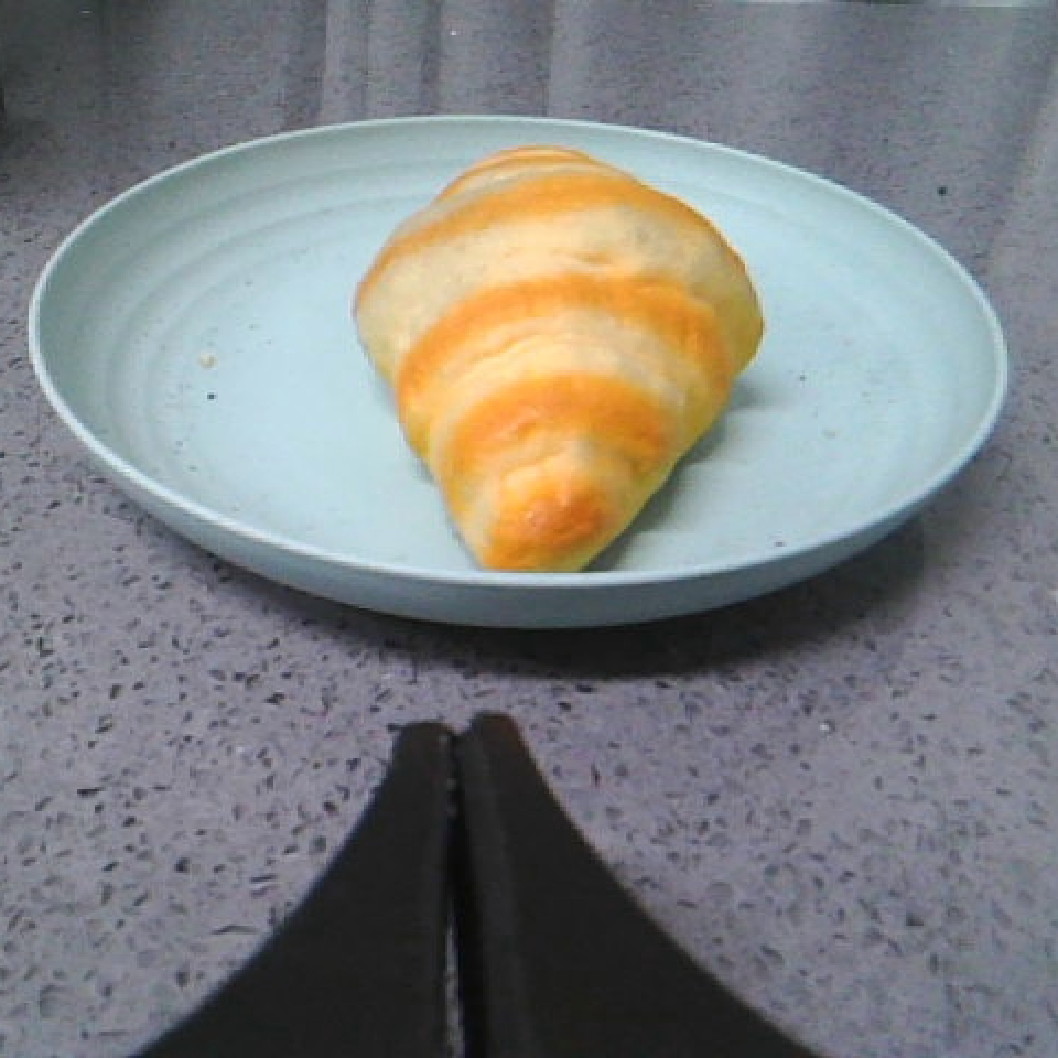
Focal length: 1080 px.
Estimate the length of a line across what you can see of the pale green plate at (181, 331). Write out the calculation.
Actual size ≈ 18.6 cm
Opposite edges: (30, 352), (1005, 392)
Apparent size = √((1005 - 30)² + (392 - 352)²) = 976 px
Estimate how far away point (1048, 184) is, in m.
0.362
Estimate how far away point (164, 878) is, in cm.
15.4
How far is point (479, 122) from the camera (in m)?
0.317
